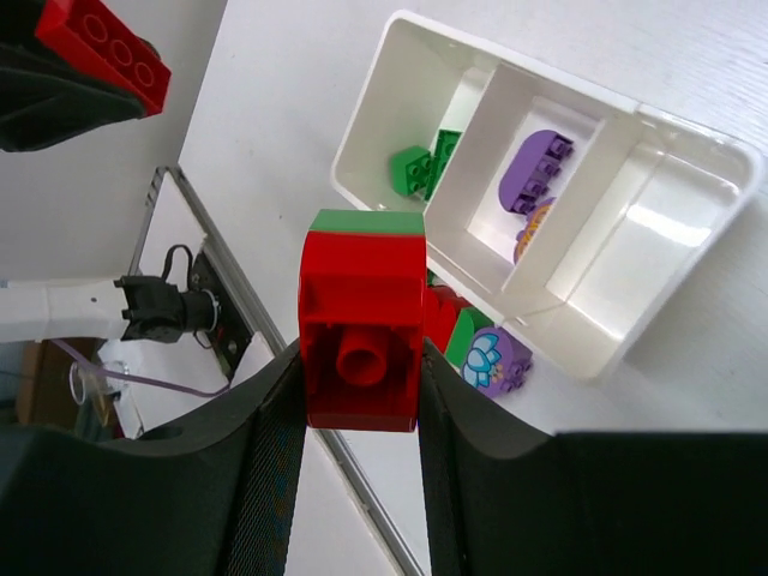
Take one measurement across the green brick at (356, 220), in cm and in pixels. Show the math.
Physical size ≈ 3.2 cm
Opposite edges: (315, 219), (423, 224)
Apparent size = √((423 - 315)² + (224 - 219)²) = 108 px
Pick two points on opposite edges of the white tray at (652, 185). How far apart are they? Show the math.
Physical size ≈ 14.3 cm
Opposite edges: (489, 316), (582, 80)
Apparent size = √((582 - 489)² + (316 - 80)²) = 254 px
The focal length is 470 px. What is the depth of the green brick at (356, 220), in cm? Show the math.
Depth = focal length × physical size / apparent size = 470 × 3.2 / 108 = 13.9 cm
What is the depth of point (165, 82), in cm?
27.9
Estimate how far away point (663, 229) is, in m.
0.309
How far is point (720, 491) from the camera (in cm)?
3.2
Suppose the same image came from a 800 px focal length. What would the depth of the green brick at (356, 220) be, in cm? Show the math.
Depth = focal length × physical size / apparent size = 800 × 3.2 / 108 = 23.7 cm
